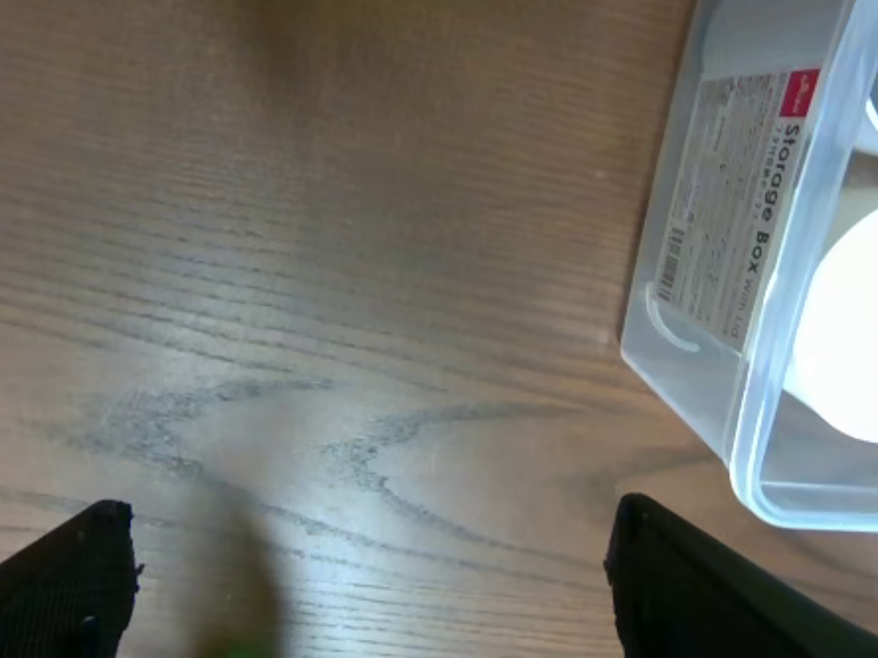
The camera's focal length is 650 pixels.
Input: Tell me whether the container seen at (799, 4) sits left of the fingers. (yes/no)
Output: no
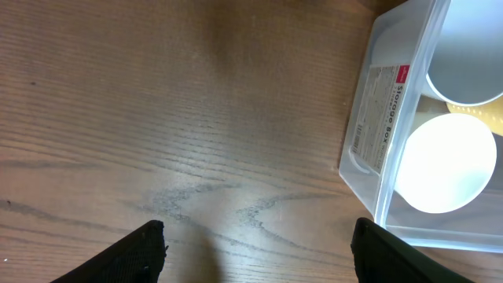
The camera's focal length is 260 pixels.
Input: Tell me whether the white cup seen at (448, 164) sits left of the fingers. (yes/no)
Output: no
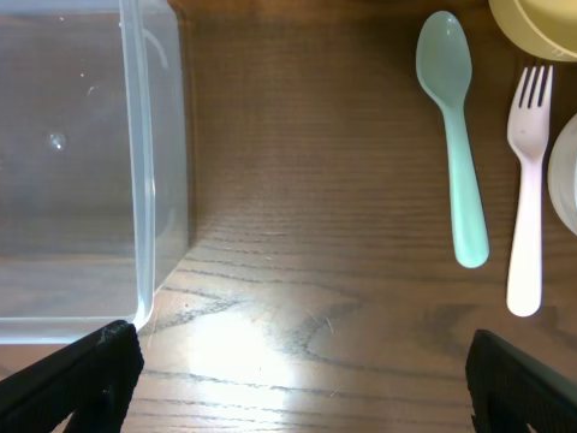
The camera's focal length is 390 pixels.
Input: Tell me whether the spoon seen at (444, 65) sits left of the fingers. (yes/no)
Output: no
